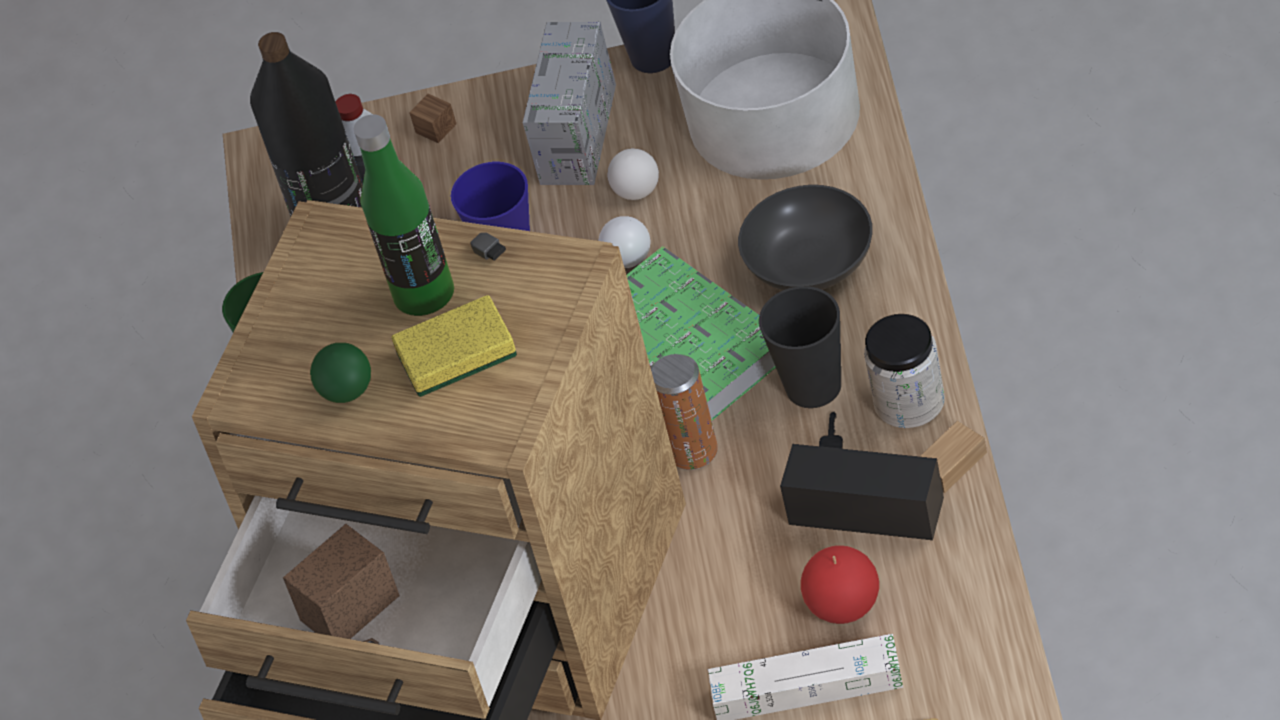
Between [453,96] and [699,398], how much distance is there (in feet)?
2.155

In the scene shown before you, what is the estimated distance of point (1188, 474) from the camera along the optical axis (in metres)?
4.642

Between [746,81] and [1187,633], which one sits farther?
[1187,633]

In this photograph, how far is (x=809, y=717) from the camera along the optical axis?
363.4cm

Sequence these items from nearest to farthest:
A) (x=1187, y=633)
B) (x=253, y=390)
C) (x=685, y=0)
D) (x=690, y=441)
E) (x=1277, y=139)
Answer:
(x=253, y=390)
(x=690, y=441)
(x=1187, y=633)
(x=1277, y=139)
(x=685, y=0)

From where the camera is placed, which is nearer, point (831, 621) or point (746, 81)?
point (831, 621)

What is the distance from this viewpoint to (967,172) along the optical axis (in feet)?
16.509

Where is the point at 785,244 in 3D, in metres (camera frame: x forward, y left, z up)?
(4.032, -0.158, 0.126)

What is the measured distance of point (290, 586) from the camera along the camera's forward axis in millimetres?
3491

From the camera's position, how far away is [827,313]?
12.632 ft

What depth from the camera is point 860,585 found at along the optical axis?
365.2 cm

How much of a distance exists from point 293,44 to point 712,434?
176.7 centimetres

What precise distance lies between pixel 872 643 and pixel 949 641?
0.083 meters

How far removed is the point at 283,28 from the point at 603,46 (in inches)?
53.65

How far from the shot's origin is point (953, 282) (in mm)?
4910

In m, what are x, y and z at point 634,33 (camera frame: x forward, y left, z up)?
(4.183, 0.006, 0.369)

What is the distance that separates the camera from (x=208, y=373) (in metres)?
5.031

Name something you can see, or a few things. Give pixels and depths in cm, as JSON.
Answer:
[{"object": "jar", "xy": [904, 371], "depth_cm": 377.6}, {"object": "box", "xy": [805, 678], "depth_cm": 362.3}]
